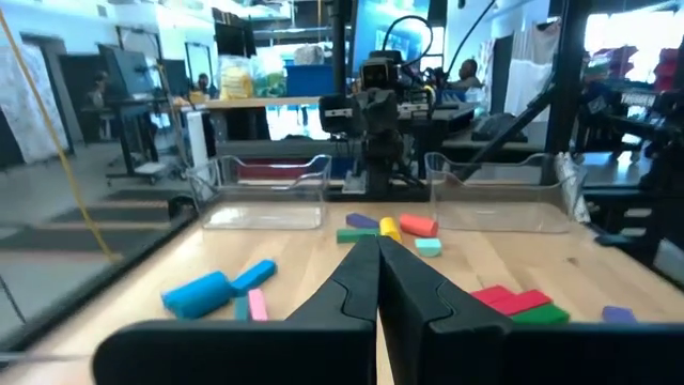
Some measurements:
**In which direction, leftward or rightward from the camera, would a sideways sweep of the blue bar block at (x=262, y=271) bring it into contact with the green block at (x=547, y=314)?**
rightward

**Suppose the green block at (x=547, y=314) is dragged straight away from the blue bar block at (x=262, y=271). Which way does it move in the camera's view, right or left?**
right

